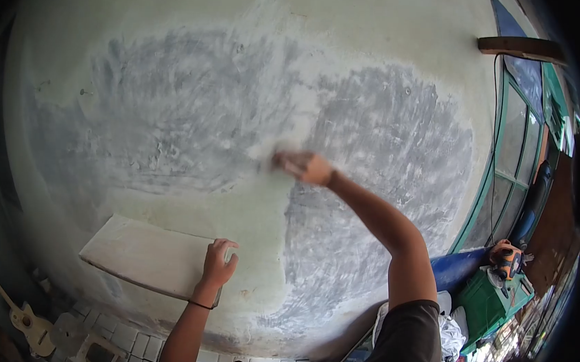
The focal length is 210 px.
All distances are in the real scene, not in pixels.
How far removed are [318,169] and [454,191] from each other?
56.2cm

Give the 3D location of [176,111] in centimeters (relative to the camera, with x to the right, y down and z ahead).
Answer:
(-28.0, -17.9, 45.7)

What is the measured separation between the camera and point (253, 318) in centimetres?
81.3

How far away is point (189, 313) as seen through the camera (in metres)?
0.340

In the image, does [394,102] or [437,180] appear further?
[437,180]

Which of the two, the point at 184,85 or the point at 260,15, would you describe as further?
the point at 184,85

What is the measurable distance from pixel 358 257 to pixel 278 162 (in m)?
0.448

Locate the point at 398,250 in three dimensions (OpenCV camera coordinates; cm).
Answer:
(19.3, 12.0, 32.4)

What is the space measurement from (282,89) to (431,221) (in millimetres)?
671

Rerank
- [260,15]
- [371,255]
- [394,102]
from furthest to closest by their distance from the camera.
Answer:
[371,255] > [394,102] > [260,15]

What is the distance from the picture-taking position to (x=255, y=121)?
48.3cm

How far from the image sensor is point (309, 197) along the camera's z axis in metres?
0.577

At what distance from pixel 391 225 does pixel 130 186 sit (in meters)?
0.711

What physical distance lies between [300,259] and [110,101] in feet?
2.597

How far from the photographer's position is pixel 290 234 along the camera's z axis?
627 mm

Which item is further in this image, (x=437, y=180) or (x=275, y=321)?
(x=275, y=321)

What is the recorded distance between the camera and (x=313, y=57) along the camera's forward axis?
428 mm

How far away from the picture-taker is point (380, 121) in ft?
1.622

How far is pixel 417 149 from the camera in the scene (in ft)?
1.737

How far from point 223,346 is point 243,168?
1184mm

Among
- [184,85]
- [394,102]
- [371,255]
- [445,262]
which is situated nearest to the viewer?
[184,85]

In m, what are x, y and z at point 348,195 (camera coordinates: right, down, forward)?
(0.122, 0.029, 0.429)

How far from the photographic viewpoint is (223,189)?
1.810 ft
